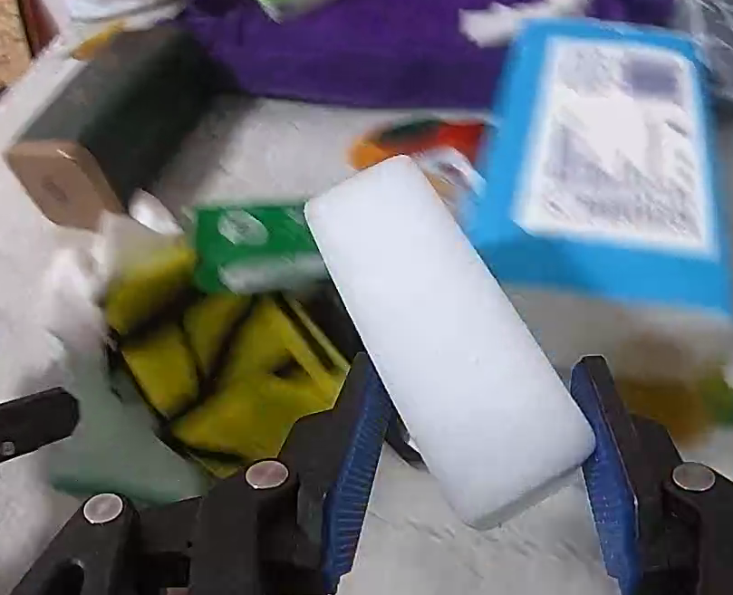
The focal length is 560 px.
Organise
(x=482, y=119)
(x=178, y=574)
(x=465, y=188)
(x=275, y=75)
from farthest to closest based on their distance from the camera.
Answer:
(x=275, y=75) > (x=482, y=119) > (x=465, y=188) > (x=178, y=574)

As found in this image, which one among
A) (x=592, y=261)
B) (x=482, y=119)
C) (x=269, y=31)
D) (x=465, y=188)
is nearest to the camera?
(x=592, y=261)

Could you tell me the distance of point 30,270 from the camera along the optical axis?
0.301 m

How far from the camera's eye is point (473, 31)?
329 mm

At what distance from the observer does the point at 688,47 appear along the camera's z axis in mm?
204

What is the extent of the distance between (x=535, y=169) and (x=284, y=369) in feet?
0.374

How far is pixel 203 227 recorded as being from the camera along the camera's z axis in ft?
0.742

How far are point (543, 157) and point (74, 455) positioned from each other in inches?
8.40

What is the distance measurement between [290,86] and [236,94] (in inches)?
2.10

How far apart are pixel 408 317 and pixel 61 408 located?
0.484 feet

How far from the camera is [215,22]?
1.282ft

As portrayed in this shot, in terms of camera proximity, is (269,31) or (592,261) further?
(269,31)

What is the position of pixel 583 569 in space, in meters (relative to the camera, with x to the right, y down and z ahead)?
(0.066, 0.092, 0.158)

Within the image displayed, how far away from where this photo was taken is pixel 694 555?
5.8 cm

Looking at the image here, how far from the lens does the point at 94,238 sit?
0.995 feet

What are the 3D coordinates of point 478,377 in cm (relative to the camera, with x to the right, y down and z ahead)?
(2.1, 1.5, 10.2)

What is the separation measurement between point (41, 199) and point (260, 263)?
0.619ft

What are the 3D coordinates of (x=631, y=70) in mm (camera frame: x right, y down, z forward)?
(109, -95, 201)

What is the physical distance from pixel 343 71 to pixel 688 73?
186 mm

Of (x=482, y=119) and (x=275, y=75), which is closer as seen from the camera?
(x=482, y=119)

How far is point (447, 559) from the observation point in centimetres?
17.2

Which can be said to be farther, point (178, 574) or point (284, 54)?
point (284, 54)

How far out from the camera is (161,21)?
45.7 cm
